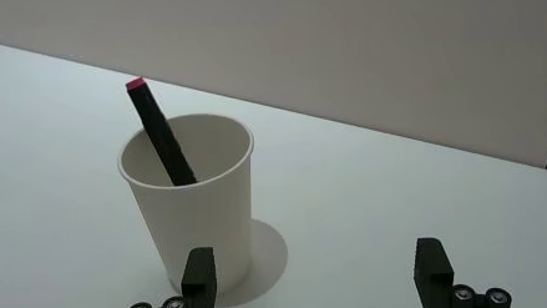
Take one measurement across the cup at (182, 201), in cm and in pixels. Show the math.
Real span ~ 7.4 cm
Opposite edges: (136, 200), (249, 204)
Apparent span = sqrt((249 - 136)**2 + (204 - 200)**2) = 113 px
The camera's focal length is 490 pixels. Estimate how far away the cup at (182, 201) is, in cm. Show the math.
Depth = focal length * real span / apparent span = 490 * 7.4 / 113 = 32.1 cm
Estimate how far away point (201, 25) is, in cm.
58.1
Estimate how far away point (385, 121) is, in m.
0.530
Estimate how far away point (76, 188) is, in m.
0.478
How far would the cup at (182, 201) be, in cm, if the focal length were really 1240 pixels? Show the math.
Depth = focal length * real span / apparent span = 1240 * 7.4 / 113 = 81.2 cm
